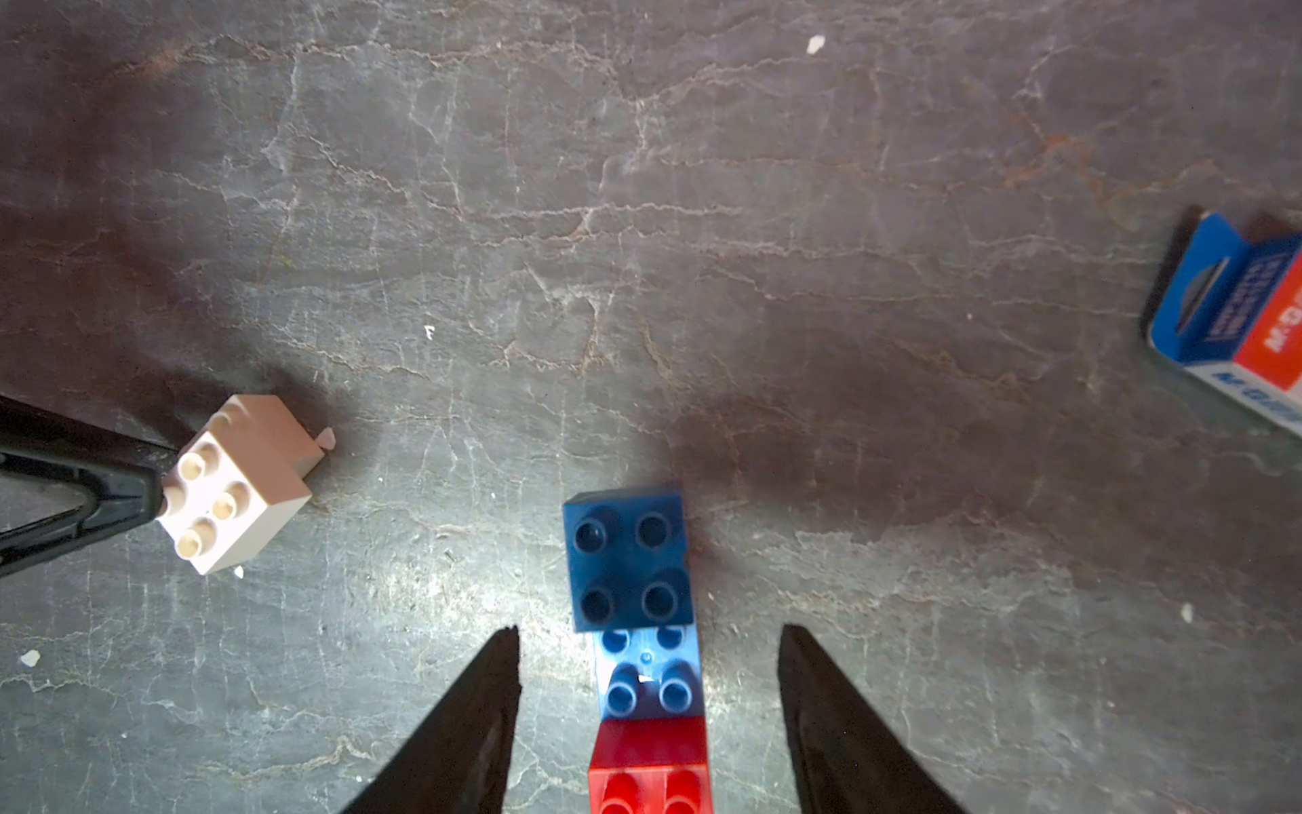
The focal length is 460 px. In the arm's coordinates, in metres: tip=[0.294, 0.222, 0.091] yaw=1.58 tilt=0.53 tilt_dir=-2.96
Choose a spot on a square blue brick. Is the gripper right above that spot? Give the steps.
Square blue brick: pixel (626, 557)
Spot straight below the gripper: (653, 620)
Error right in the picture ≈ -0.007 m
Error up in the picture ≈ 0.013 m
Picture right, in the arm's axes = (cos(yaw), sin(yaw)) = (cos(1.58), sin(1.58)) = (-0.009, 1.000)
Picture up, in the arm's axes = (-sin(yaw), cos(yaw)) = (-1.000, -0.009)
Move = error right * picture right + error up * picture up = -0.007 * (-0.009, 1.000) + 0.013 * (-1.000, -0.009) = (-0.013, -0.007) m
Goal = tip + move = (0.294, 0.222) + (-0.013, -0.007) = (0.281, 0.215) m
Length of the move = sqrt((-0.013)^2 + (-0.007)^2) = 0.015 m
Lined up (within 0.02 m)? 0.015 < 0.02, so yes
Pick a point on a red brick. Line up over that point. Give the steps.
Red brick: pixel (647, 769)
Spot straight below the gripper: (653, 620)
Error right in the picture ≈ -0.002 m
Error up in the picture ≈ -0.037 m
Picture right, in the arm's axes = (cos(yaw), sin(yaw)) = (cos(1.58), sin(1.58)) = (-0.009, 1.000)
Picture up, in the arm's axes = (-sin(yaw), cos(yaw)) = (-1.000, -0.009)
Move = error right * picture right + error up * picture up = -0.002 * (-0.009, 1.000) + (-0.037) * (-1.000, -0.009) = (0.037, -0.002) m
Goal = tip + move = (0.294, 0.222) + (0.037, -0.002) = (0.331, 0.220) m
Length of the move = sqrt(0.037^2 + (-0.002)^2) = 0.037 m
Lined up before moving (within 0.02 m)? 0.037 >= 0.02, so no
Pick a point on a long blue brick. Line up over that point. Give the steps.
Long blue brick: pixel (647, 680)
Spot straight below the gripper: (653, 620)
Error right in the picture ≈ -0.003 m
Error up in the picture ≈ -0.024 m
Picture right, in the arm's axes = (cos(yaw), sin(yaw)) = (cos(1.58), sin(1.58)) = (-0.009, 1.000)
Picture up, in the arm's axes = (-sin(yaw), cos(yaw)) = (-1.000, -0.009)
Move = error right * picture right + error up * picture up = -0.003 * (-0.009, 1.000) + (-0.024) * (-1.000, -0.009) = (0.024, -0.003) m
Goal = tip + move = (0.294, 0.222) + (0.024, -0.003) = (0.318, 0.219) m
Length of the move = sqrt(0.024^2 + (-0.003)^2) = 0.024 m
Lined up before moving (within 0.02 m)? 0.024 >= 0.02, so no
